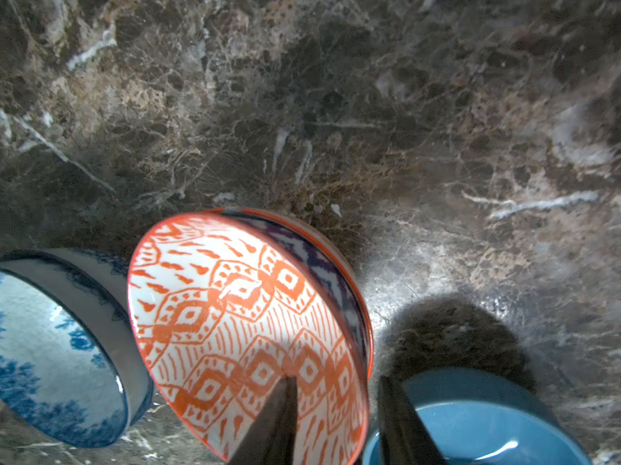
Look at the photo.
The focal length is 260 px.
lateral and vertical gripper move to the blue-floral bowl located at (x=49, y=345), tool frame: 7.9 inches to the left / 2.3 inches down.
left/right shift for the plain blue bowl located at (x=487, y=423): 4.0 inches to the right.
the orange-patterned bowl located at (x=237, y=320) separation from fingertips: 2.5 inches.
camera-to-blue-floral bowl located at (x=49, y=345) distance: 7.2 inches.
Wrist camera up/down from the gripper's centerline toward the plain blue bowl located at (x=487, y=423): Down.
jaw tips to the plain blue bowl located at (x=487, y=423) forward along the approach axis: 1.7 inches.
